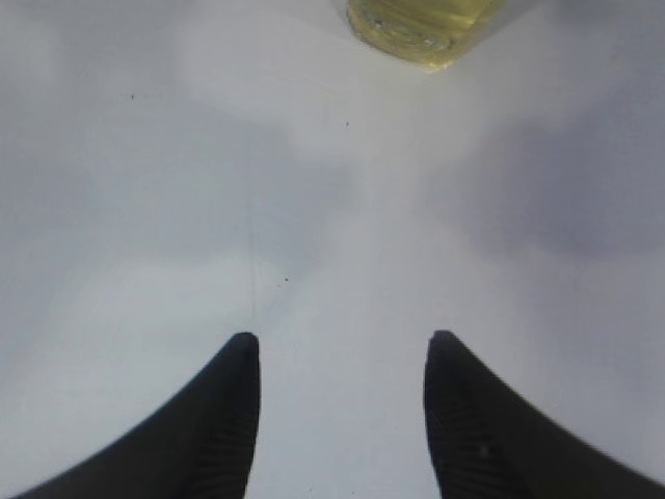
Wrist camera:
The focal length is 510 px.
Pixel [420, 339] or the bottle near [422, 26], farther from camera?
The farther one is pixel [420, 339].
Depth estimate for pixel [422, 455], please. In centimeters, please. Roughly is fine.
Roughly 25 centimeters from the viewpoint.
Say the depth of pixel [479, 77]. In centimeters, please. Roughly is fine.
The camera is 25 centimeters from pixel [479, 77].
